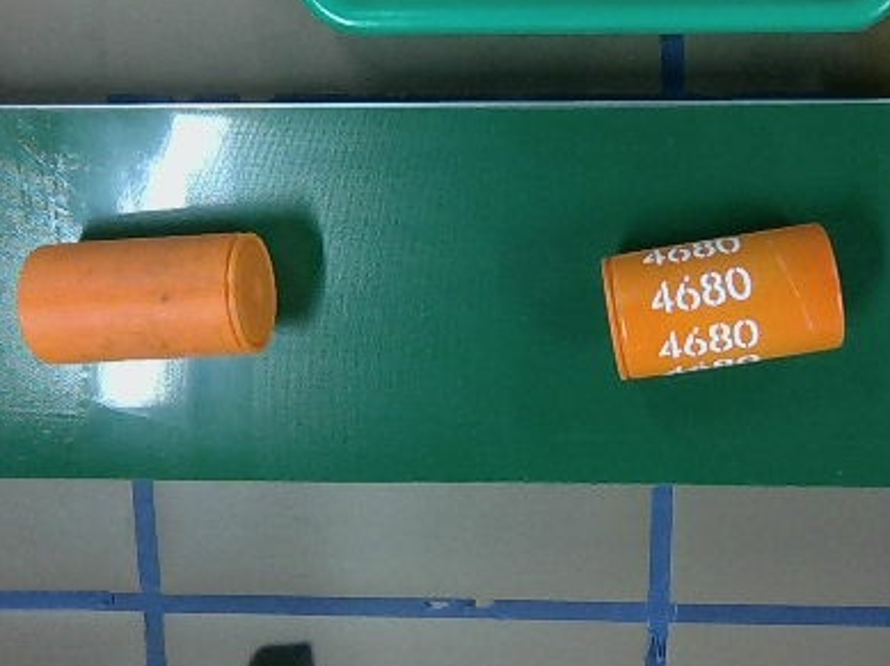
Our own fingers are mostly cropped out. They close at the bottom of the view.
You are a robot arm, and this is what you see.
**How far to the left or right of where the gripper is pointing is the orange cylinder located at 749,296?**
That's 2.2 in to the right.

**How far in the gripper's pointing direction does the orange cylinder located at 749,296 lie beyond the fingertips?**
8.7 in.

